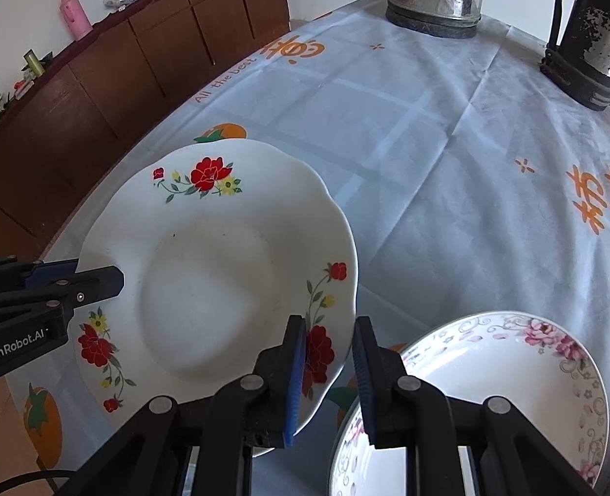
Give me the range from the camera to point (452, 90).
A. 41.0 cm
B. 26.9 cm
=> B.
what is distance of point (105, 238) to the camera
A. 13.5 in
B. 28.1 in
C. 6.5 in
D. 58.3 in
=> C.
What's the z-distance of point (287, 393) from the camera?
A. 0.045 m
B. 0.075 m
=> B.
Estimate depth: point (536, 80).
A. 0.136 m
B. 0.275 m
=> B.
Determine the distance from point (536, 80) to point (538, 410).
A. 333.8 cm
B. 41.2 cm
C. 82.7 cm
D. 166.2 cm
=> B.
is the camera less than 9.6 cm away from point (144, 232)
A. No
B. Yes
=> A.
